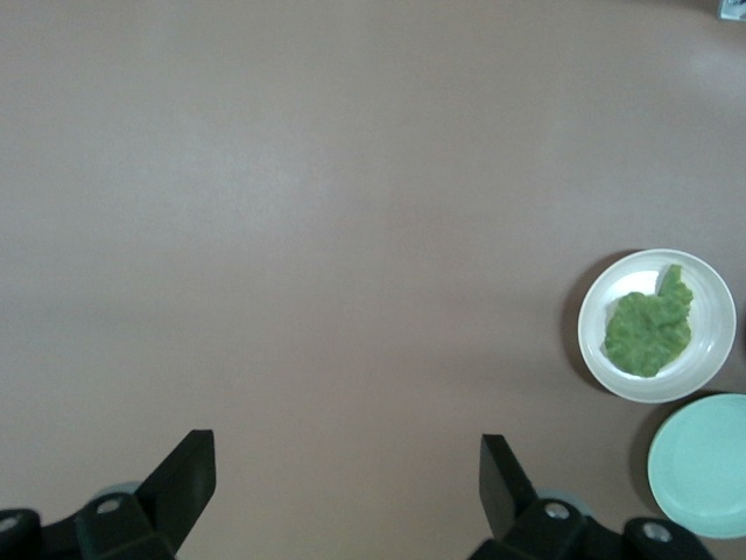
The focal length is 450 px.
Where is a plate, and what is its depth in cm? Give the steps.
Pixel: (635, 273)
Endpoints: (600, 382), (713, 269)
Span in the image = sqrt((713 - 600)^2 + (382 - 269)^2) = 160 px
Physical span: about 19.7 cm
Distance from the camera = focal length * physical span / span in the image = 450 * 19.7 / 160 = 55.4 cm
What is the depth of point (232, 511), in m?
0.64
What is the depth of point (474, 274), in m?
0.59
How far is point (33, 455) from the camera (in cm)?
64.0
